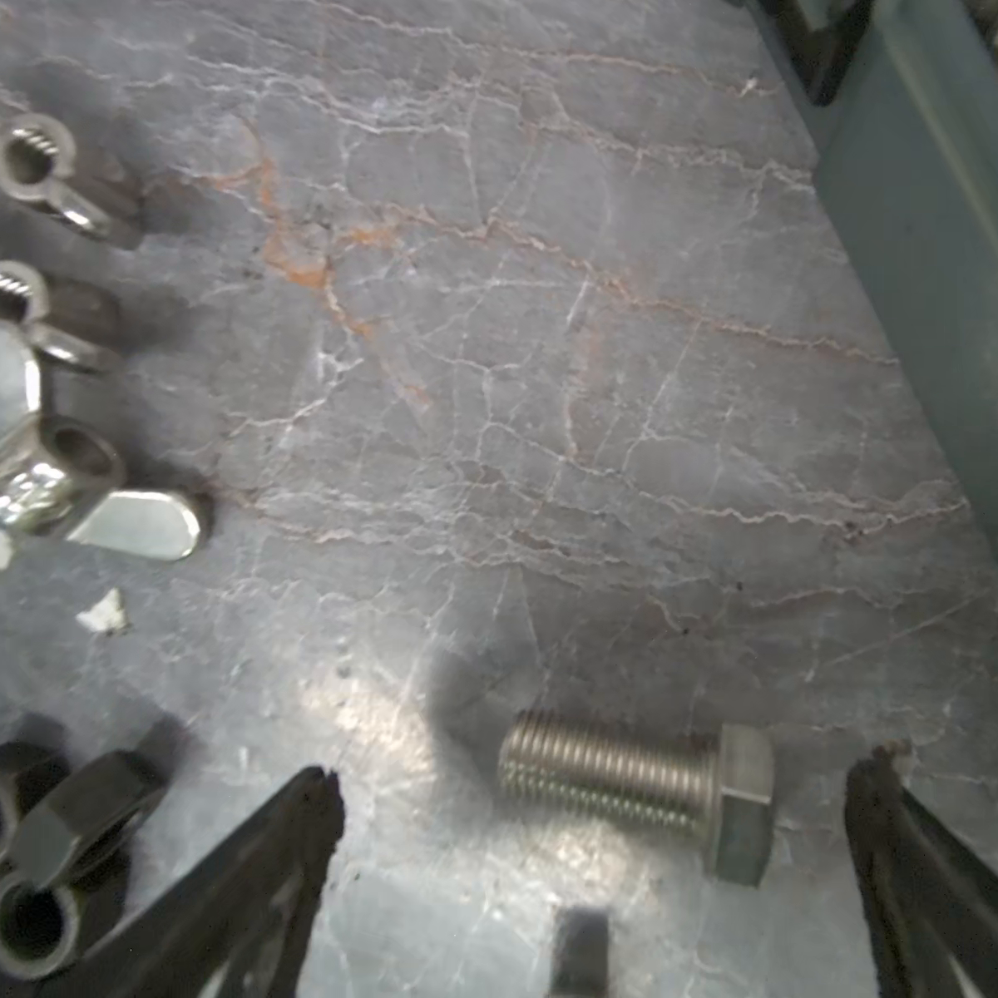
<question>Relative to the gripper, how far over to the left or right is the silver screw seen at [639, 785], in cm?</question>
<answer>1.2 centimetres to the right to line up with the silver screw seen at [639, 785].</answer>
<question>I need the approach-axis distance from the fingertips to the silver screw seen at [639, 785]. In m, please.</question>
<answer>The silver screw seen at [639, 785] is 0.013 metres ahead.</answer>
